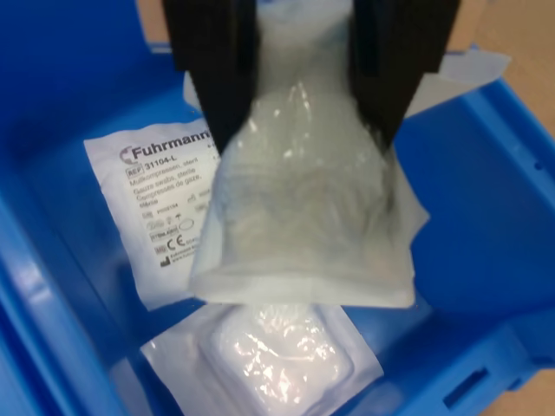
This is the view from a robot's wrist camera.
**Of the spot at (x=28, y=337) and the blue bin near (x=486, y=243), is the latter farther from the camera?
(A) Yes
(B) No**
(A)

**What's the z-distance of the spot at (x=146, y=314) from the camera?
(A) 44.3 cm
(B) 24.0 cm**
(B)

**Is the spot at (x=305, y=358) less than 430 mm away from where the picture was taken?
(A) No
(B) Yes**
(B)

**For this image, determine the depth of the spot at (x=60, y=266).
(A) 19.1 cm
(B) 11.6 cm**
(A)

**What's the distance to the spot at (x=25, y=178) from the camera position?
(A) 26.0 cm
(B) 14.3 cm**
(A)

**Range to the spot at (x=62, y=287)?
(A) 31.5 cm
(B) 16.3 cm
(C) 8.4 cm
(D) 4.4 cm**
(B)

